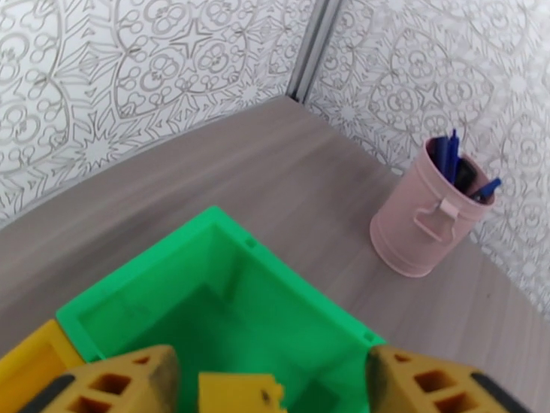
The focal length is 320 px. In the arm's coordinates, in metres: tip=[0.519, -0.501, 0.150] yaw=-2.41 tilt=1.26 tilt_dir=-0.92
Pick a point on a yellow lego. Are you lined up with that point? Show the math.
Yellow lego: at (241, 412)
Going straight down, the gripper lands at: (236, 397)
Offset right in the image: about 0.002 m
Offset up in the image: about -0.008 m
Image right, in the arm's axes = (cos(yaw), sin(yaw)) = (cos(-2.41), sin(-2.41)) = (-0.744, -0.668)
Image up, in the arm's axes = (-sin(yaw), cos(yaw)) = (0.668, -0.744)
Move = offset right * image right + offset up * image up = 0.002 * (-0.744, -0.668) + (-0.008) * (0.668, -0.744) = (-0.007, 0.005) m
Target = tip + move = (0.519, -0.501) + (-0.007, 0.005) = (0.512, -0.496) m
Length of the move = sqrt((-0.007)^2 + 0.005^2) = 0.009 m
Lined up (within 0.02 m)? 0.009 < 0.02, so yes
